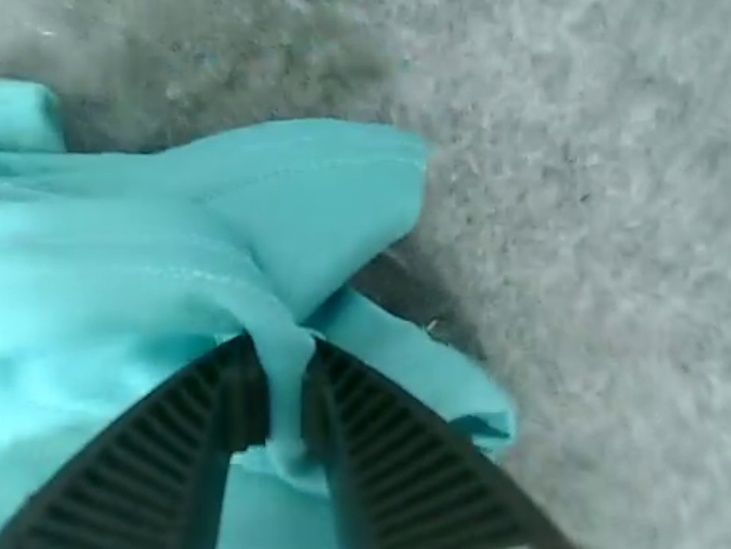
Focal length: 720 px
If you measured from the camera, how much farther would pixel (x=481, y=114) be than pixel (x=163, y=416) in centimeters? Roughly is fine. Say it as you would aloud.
seven centimetres
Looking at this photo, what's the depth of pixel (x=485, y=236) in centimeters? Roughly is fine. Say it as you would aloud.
eighteen centimetres
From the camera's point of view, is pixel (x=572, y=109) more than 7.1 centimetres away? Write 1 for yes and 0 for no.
1
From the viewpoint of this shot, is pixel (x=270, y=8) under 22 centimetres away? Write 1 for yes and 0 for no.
1
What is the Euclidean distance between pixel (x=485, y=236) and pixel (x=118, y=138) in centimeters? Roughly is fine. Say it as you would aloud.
ten centimetres
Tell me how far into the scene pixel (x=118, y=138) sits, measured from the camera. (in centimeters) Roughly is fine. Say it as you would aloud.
eighteen centimetres
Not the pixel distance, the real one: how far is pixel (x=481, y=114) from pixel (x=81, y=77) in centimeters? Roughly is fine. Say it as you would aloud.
ten centimetres
